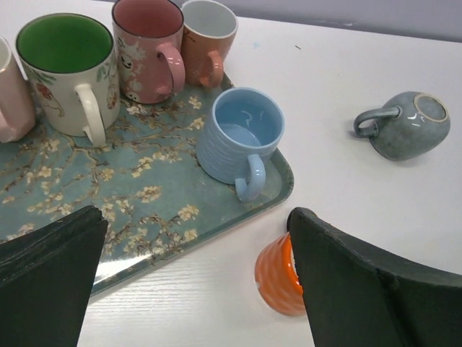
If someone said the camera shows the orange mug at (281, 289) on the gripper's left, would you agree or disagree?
Disagree.

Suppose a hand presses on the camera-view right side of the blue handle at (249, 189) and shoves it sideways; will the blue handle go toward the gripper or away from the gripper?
Toward the gripper.

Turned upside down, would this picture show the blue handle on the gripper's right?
No.

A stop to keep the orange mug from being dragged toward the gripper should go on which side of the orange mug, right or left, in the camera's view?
Left.

